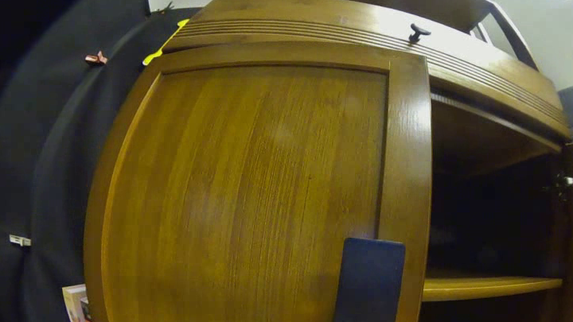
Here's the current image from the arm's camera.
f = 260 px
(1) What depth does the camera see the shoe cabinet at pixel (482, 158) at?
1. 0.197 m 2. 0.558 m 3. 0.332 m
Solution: 3.
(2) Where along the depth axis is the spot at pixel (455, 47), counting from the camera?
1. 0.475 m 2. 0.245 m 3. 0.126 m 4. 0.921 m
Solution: 2.
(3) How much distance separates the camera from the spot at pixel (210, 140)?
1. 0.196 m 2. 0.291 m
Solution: 1.
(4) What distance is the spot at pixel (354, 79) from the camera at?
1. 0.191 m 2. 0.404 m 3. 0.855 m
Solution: 1.
